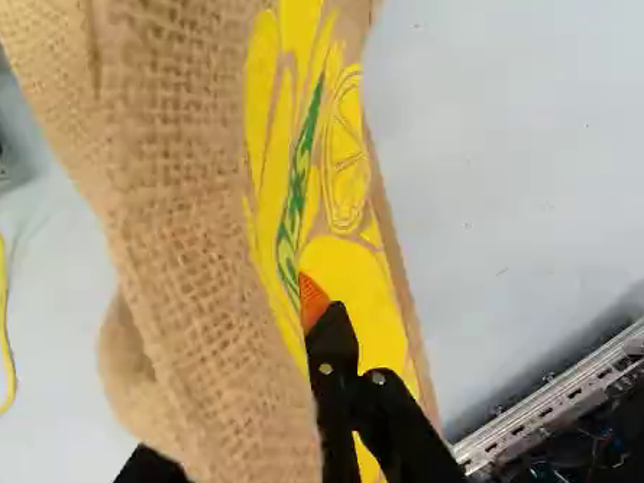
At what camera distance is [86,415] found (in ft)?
2.271

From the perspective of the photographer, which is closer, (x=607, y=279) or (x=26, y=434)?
(x=607, y=279)

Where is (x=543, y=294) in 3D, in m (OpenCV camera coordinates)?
(0.355, 0.085, 0.594)

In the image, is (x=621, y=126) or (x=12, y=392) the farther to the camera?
(x=12, y=392)

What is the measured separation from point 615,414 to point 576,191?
12.73 inches

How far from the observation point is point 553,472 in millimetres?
541

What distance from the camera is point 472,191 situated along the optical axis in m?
0.556

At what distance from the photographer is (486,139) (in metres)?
0.535

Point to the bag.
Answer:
[159,148]

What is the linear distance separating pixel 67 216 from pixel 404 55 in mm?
625

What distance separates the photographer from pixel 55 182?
56.7cm

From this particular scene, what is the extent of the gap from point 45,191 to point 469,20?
73.9 centimetres

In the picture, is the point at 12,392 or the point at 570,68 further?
the point at 12,392

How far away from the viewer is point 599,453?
52.7cm

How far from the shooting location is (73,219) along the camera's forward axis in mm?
584

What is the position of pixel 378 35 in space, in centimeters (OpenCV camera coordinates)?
(8.0, -29.7, 50.1)

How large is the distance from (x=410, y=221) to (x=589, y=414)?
0.383 metres

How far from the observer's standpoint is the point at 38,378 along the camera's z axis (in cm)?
67.4
